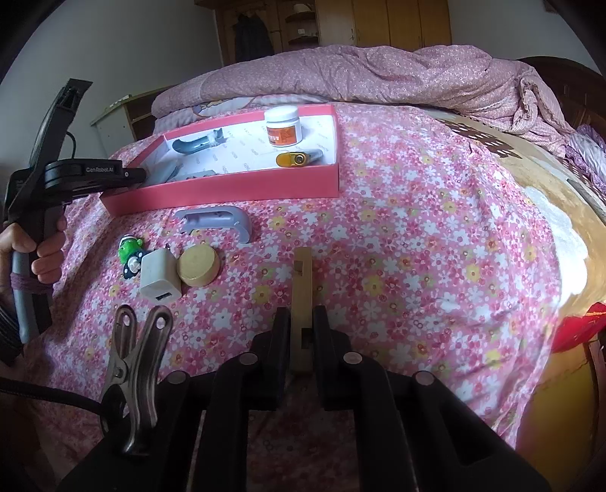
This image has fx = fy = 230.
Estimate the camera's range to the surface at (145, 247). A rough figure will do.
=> The depth is 0.18m.
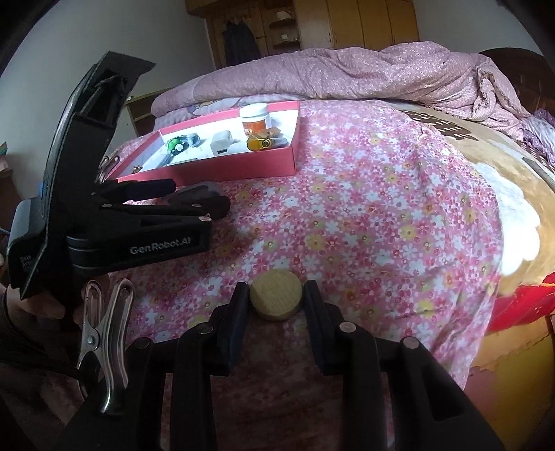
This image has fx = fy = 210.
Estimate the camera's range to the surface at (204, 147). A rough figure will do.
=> The depth is 0.29m.
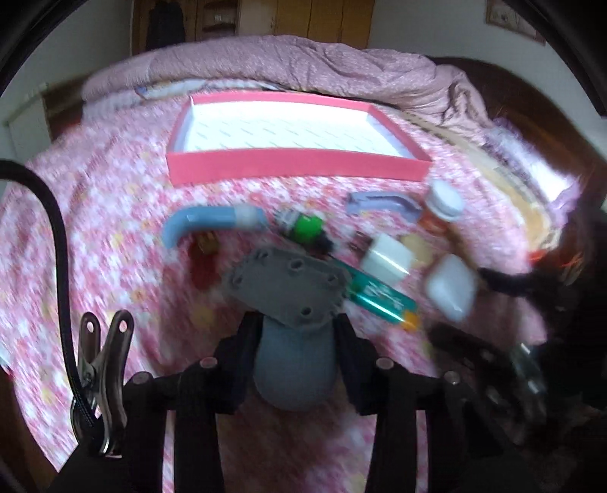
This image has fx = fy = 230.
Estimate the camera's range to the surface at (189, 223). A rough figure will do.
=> The depth is 0.14m.
